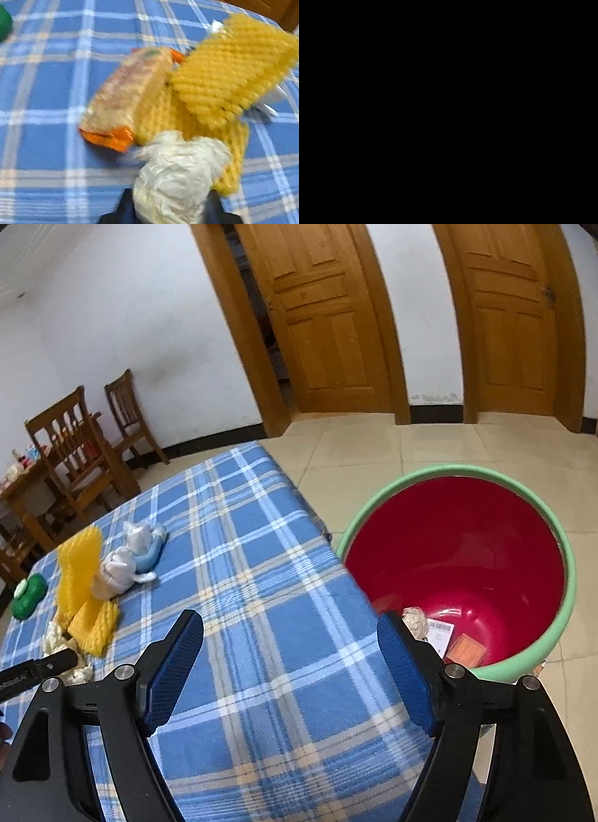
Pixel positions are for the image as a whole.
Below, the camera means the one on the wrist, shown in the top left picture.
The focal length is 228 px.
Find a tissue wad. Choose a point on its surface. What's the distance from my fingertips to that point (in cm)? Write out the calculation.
Where the fingertips would meet: at (172, 196), depth ≈ 13.1 cm
Tissue wad: at (179, 184), depth ≈ 10.2 cm
Ahead = object depth - fingertip depth = 10.2 - 13.1 = -2.9 cm
Right of the fingertips ≈ 0.3 cm
Down from the fingertips ≈ -1.3 cm
Distance = sqrt(ahead^2 + right^2 + down^2) = sqrt((-2.9)^2 + 0.3^2 + (-1.3)^2) = 3.2 cm
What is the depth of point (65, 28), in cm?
20.0
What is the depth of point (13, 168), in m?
0.118
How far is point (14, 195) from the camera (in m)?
0.110
